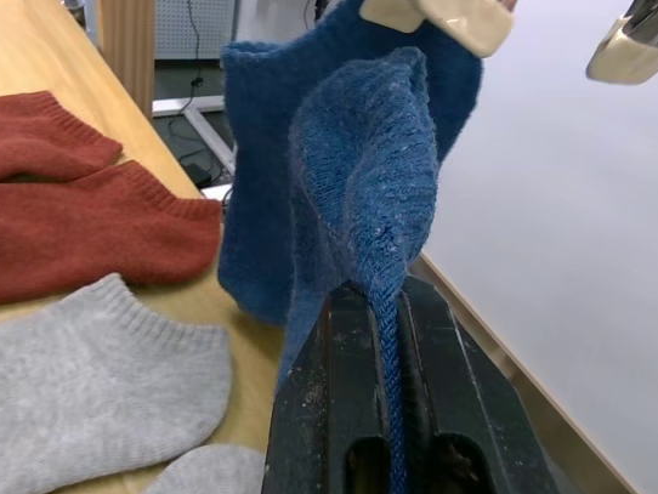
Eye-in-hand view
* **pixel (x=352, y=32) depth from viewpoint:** 0.141m
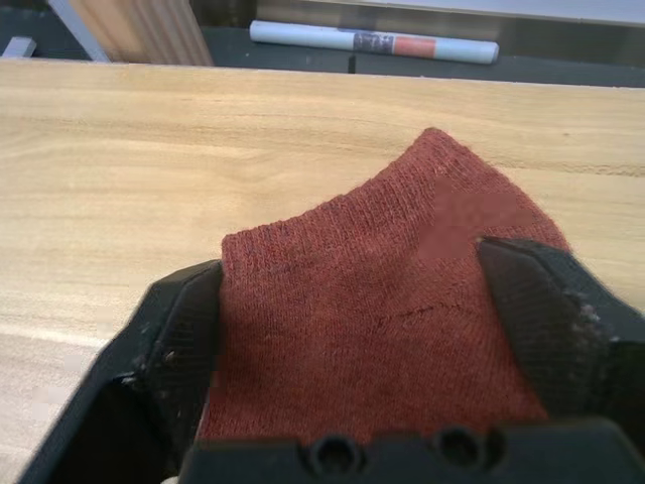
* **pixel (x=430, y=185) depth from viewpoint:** 0.113m
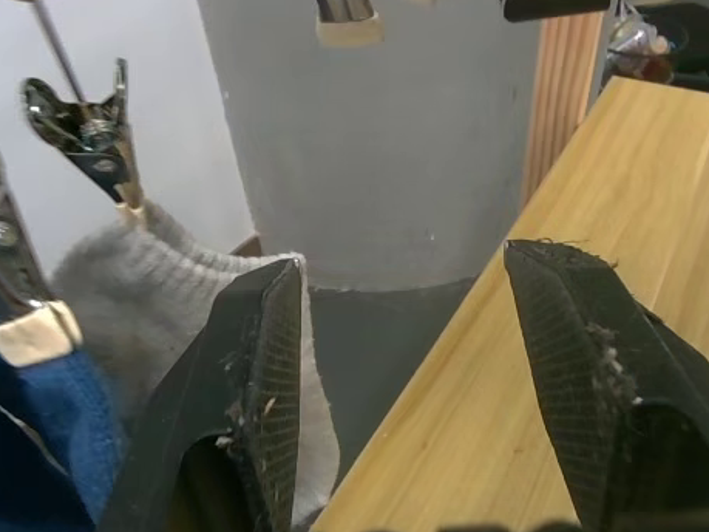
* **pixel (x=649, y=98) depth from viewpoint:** 0.525m
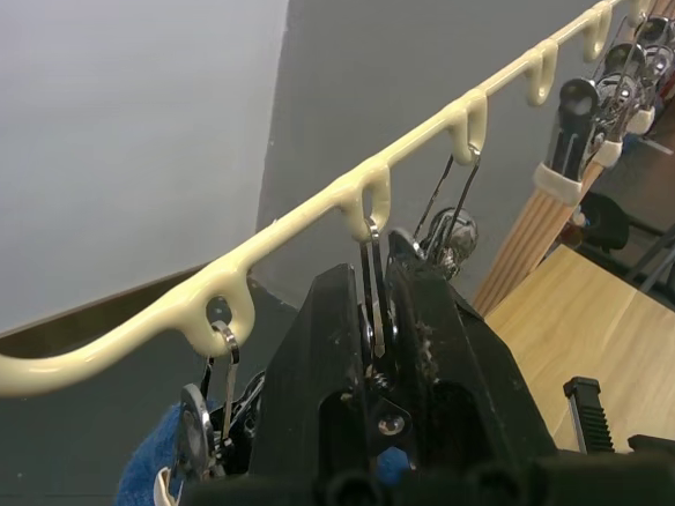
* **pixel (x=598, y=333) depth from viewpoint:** 0.438m
